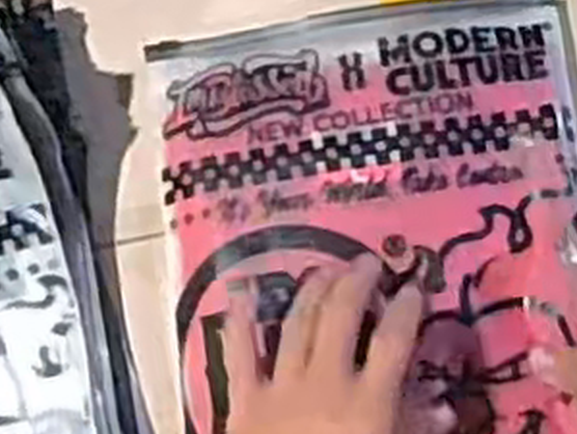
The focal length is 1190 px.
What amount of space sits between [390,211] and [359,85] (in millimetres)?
77

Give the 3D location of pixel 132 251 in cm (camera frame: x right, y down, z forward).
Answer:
(-8.7, 1.9, 68.2)

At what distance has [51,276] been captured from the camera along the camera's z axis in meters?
0.658

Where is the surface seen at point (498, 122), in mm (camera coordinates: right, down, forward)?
(119, -53, 665)

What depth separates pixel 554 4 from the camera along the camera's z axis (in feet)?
2.259

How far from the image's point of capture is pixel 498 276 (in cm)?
65.0

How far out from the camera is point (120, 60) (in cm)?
72.9

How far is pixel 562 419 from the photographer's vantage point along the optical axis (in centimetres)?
62.1

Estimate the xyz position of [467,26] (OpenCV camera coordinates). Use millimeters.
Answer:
(105, -112, 687)

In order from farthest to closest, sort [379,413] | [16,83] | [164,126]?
1. [164,126]
2. [16,83]
3. [379,413]

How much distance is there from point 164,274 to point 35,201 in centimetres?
8.1

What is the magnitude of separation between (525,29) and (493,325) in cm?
17.5

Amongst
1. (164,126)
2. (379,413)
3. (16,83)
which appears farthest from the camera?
(164,126)

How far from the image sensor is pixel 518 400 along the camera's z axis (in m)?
0.636

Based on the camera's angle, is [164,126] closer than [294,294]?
No

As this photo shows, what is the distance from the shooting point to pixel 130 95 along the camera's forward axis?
0.719 meters

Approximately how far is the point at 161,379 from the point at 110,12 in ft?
0.767

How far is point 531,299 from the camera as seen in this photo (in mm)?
642

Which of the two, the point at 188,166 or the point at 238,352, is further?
the point at 188,166

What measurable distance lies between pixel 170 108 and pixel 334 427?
0.236m

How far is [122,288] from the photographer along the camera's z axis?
2.224 feet

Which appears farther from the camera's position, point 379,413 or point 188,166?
point 188,166

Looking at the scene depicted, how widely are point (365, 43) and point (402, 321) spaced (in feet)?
0.594
